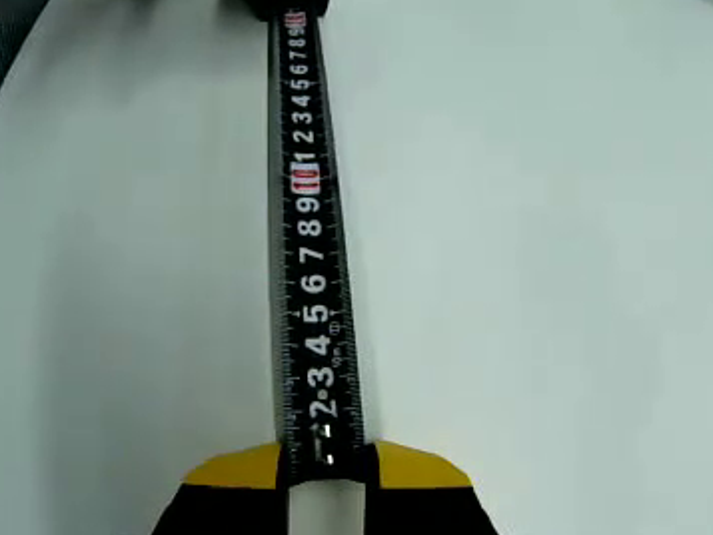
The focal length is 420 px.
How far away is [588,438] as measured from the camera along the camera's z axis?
0.13m

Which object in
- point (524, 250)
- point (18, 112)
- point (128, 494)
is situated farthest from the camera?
point (18, 112)

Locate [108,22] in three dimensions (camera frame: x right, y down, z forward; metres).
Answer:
(-0.158, -0.156, 0.204)

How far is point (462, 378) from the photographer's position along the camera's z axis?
141mm

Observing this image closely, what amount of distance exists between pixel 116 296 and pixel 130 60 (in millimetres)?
138

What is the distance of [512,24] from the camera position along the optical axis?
203 mm

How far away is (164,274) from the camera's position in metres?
0.15

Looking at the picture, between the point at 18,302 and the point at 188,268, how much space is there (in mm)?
86

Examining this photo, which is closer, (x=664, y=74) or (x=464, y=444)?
(x=464, y=444)

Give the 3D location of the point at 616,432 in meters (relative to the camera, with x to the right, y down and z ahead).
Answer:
(0.102, 0.066, 0.135)

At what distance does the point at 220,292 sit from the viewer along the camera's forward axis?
148mm

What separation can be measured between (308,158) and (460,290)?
72mm

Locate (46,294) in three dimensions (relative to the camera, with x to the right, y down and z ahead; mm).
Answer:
(-130, 14, 144)

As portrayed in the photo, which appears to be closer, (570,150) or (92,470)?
(92,470)

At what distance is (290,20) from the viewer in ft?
0.59

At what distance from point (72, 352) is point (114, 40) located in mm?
184

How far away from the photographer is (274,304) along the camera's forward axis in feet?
0.42

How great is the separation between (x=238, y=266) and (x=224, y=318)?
0.02 m

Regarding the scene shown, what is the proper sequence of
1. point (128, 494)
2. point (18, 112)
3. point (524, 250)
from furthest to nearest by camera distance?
point (18, 112), point (524, 250), point (128, 494)

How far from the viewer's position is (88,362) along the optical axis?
137mm

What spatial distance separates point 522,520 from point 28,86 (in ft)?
1.10

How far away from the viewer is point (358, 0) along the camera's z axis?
20.6 centimetres

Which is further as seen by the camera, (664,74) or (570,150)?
(664,74)
